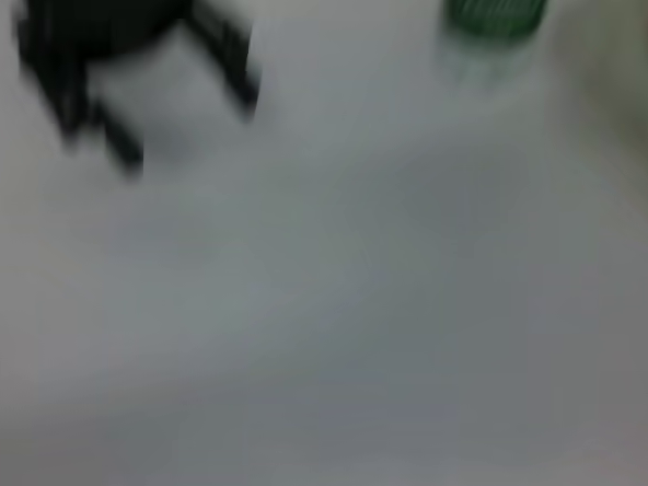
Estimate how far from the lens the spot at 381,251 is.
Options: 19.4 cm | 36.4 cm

36.4 cm

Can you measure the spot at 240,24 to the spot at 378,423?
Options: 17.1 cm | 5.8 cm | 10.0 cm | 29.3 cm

29.3 cm

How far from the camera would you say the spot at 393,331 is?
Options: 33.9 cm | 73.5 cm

33.9 cm

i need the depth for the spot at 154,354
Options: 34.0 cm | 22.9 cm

34.0 cm

